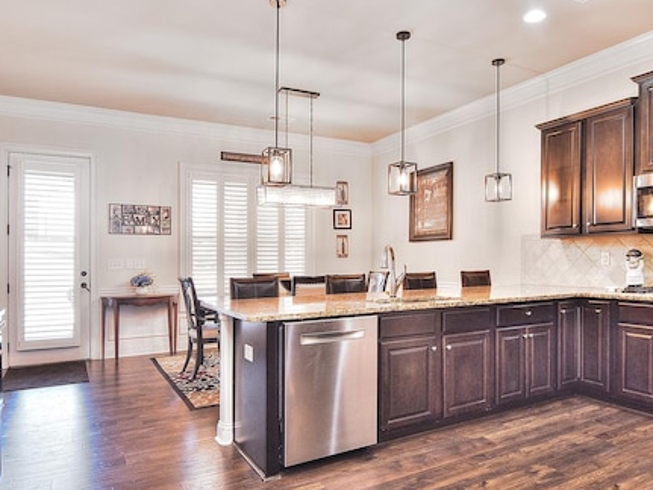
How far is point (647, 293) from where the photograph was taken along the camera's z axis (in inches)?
145

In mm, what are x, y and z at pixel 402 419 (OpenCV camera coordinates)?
(501, 1153, 3158)

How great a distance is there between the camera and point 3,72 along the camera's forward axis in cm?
485

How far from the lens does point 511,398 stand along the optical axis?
369cm

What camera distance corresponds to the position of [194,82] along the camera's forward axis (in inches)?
201

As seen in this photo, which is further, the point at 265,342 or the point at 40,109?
the point at 40,109

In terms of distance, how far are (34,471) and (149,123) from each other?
453cm

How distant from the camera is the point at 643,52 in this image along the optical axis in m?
4.10

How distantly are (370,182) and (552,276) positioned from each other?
366 centimetres

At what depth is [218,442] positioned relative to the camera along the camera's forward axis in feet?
10.5

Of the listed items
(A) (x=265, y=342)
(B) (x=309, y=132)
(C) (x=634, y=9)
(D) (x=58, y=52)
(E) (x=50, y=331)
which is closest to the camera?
(A) (x=265, y=342)

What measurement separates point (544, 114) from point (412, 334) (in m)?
3.09

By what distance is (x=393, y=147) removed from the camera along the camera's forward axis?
7.38 meters

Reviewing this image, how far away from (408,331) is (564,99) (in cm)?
313

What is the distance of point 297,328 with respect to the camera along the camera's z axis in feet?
8.97

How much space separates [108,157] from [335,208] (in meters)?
3.21

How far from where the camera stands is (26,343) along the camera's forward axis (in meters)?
5.62

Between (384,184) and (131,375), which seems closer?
(131,375)

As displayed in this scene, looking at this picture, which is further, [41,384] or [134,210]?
[134,210]

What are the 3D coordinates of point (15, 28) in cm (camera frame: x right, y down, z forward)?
(-239, -166, 396)

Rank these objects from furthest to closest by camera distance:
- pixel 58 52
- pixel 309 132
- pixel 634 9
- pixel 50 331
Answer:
pixel 309 132
pixel 50 331
pixel 58 52
pixel 634 9

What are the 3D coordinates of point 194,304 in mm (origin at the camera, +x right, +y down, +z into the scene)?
(-1268, 578, 4749)

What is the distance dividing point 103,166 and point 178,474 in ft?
14.5
